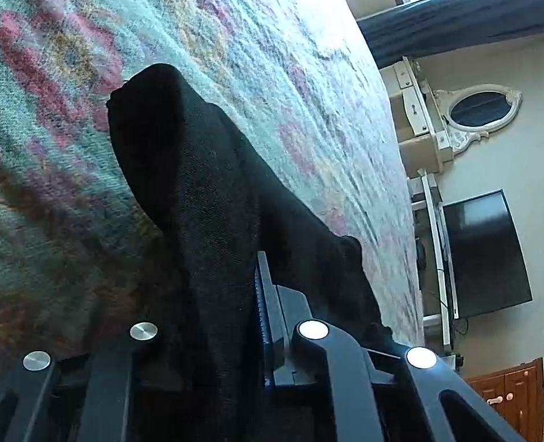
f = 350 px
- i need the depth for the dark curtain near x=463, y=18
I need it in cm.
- ~254.6 cm
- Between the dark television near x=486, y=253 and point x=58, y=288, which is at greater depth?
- The dark television near x=486, y=253
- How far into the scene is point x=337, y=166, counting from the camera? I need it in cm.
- ~49.4 cm
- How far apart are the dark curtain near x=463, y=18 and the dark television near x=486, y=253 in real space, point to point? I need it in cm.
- ~221.6 cm
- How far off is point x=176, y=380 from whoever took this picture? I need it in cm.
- ~7.1 cm
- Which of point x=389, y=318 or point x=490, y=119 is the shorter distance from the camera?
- Point x=389, y=318
